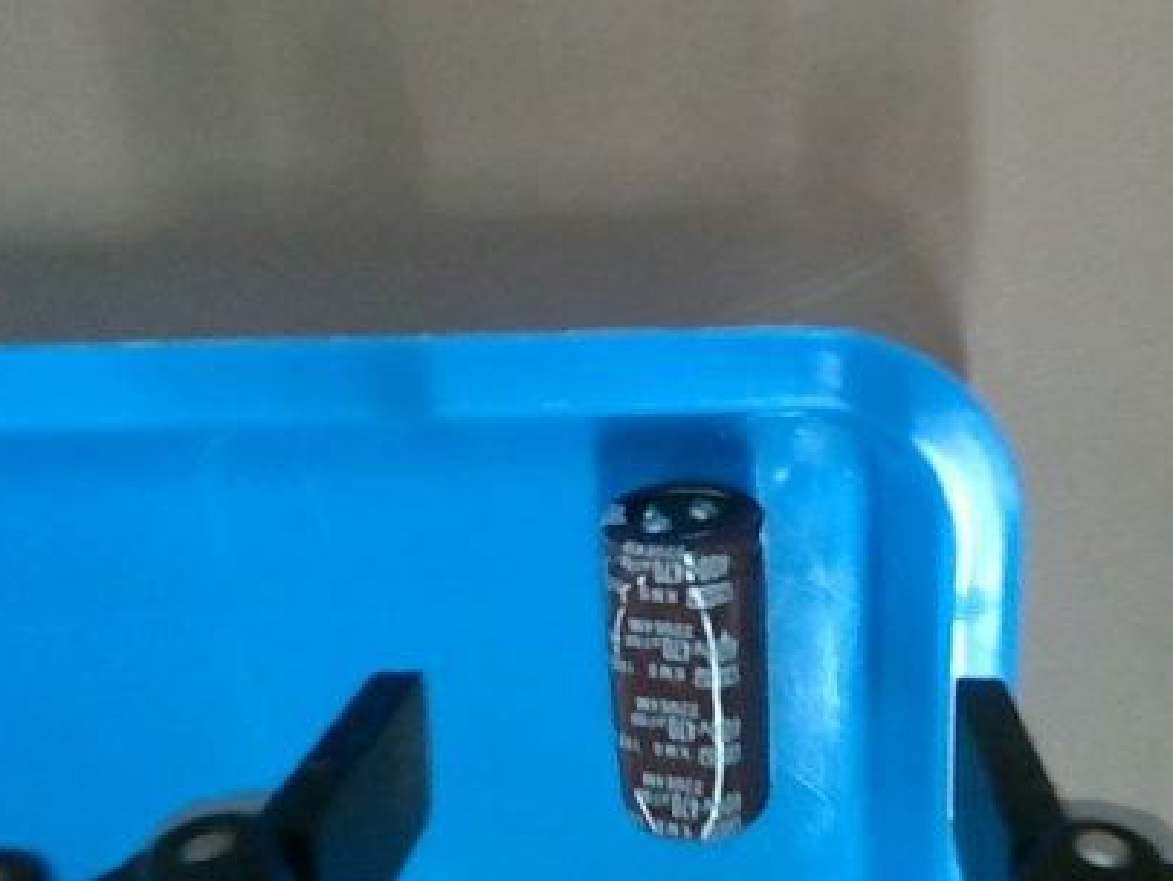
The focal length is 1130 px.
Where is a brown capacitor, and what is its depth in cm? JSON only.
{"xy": [684, 676], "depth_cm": 19.9}
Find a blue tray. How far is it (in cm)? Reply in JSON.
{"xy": [259, 383], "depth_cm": 18.2}
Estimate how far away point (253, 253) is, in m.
0.210
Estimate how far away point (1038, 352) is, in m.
0.215
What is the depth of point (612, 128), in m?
0.204
